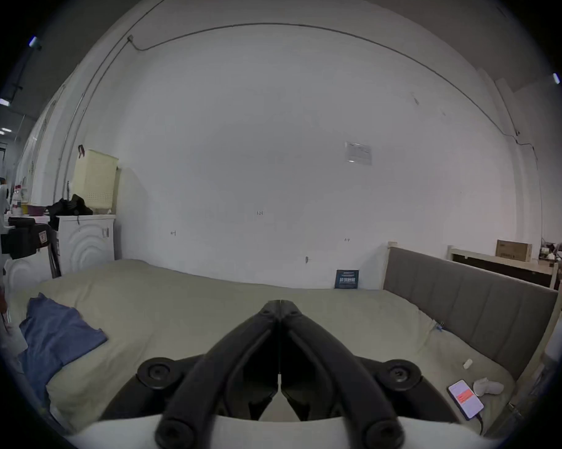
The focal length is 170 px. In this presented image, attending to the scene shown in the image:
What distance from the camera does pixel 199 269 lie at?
3.751ft

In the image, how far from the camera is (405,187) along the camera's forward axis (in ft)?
3.799

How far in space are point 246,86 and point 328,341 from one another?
158.9cm

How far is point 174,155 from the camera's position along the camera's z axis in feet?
3.666

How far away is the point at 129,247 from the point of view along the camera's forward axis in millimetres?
1137

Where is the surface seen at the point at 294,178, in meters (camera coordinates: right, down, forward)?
(0.089, -0.307, 1.142)

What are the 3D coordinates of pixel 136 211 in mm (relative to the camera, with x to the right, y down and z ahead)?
(-1198, -110, 1131)

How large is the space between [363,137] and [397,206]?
0.595 meters

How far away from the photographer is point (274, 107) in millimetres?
1118

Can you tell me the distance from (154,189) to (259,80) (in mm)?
1217

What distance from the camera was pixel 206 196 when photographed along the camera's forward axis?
3.721 ft

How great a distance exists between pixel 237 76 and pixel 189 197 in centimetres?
109.2

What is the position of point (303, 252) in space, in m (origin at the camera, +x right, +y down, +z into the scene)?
(0.153, 0.190, 1.156)

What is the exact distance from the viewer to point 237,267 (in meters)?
1.147

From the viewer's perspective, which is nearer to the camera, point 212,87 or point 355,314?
point 355,314

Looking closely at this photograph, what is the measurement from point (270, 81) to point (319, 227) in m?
1.227

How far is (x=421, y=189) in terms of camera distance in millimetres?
1161

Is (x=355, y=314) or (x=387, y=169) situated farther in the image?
(x=387, y=169)

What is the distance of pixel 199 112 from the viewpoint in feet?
3.624

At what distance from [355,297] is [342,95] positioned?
1512 mm
